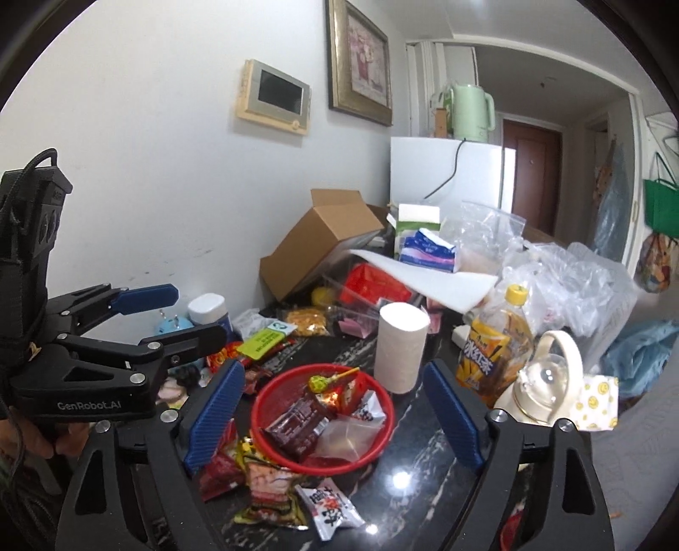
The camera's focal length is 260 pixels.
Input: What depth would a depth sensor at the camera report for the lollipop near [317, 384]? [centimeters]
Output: 35.6 centimetres
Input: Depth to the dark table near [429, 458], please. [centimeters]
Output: 28.0 centimetres
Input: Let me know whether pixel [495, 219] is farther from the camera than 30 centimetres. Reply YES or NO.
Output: YES
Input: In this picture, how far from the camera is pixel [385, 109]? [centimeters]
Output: 89.4 centimetres
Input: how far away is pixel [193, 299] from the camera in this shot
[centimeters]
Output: 46.9 centimetres
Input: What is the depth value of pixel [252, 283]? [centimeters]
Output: 60.5 centimetres
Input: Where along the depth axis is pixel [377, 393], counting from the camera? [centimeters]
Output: 33.1 centimetres
